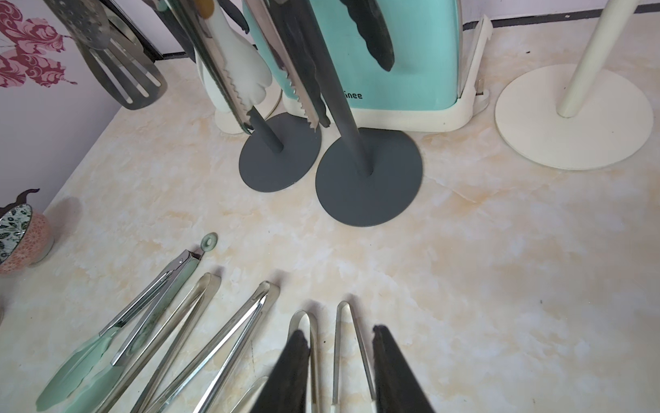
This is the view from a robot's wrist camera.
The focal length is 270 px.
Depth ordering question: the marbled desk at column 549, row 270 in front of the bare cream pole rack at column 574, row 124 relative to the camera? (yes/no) yes
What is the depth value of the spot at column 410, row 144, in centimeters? approx. 34.1 cm
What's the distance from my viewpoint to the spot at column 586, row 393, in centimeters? approx. 20.5 cm
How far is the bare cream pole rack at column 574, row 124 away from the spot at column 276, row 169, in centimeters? approx. 36.7 cm
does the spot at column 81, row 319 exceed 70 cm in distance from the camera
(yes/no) no
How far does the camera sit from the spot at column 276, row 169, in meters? approx. 0.405 m
